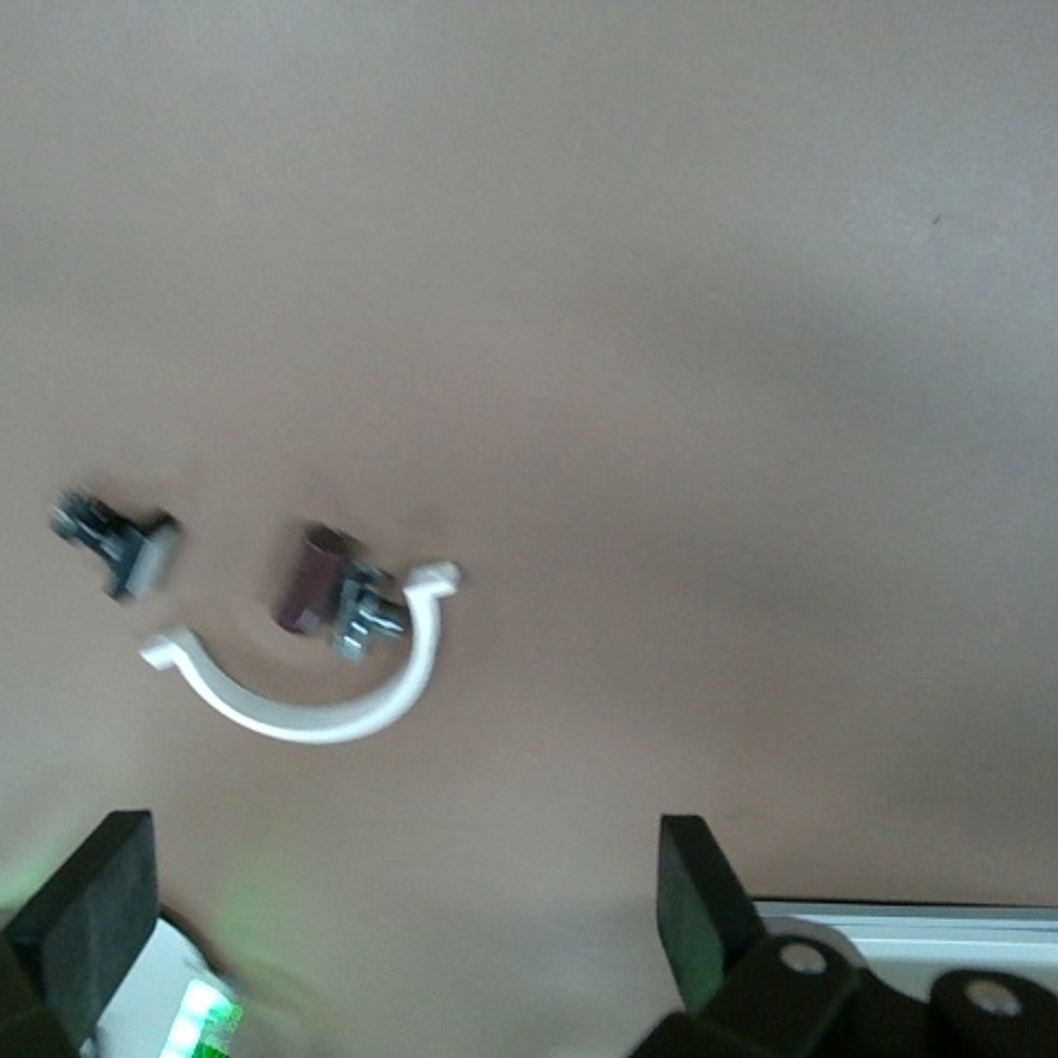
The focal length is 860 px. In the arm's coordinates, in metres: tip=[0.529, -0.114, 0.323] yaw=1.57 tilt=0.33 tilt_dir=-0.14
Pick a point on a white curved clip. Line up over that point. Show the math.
White curved clip: at (344, 721)
Going straight down, the gripper lands at: (469, 410)
Offset right in the image ≈ -0.081 m
Offset up in the image ≈ -0.201 m
Image right, in the arm's axes = (cos(yaw), sin(yaw)) = (cos(1.57), sin(1.57)) = (0.001, 1.000)
Image up, in the arm's axes = (-sin(yaw), cos(yaw)) = (-1.000, 0.001)
Move = offset right × image right + offset up × image up = -0.081 × (0.001, 1.000) + (-0.201) × (-1.000, 0.001) = (0.201, -0.081) m
New position = tip + move = (0.529, -0.114) + (0.201, -0.081) = (0.730, -0.195) m
Distance to move = √(0.201² + (-0.081)²) = 0.217 m
Already lined up (within 0.02 m)? 0.217 ≥ 0.02, so no
